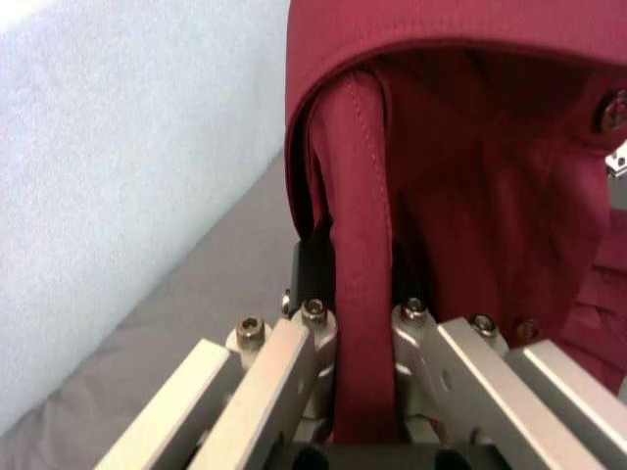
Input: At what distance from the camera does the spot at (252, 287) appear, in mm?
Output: About 523 mm.
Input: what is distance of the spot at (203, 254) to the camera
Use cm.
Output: Estimated at 58 cm.
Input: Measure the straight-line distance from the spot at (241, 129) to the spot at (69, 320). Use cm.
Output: Around 37 cm, point to point.
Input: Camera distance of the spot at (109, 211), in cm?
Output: It's about 48 cm away.
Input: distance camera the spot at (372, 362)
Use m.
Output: Estimated at 0.09 m.
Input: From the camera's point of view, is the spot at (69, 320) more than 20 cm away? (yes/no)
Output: Yes.
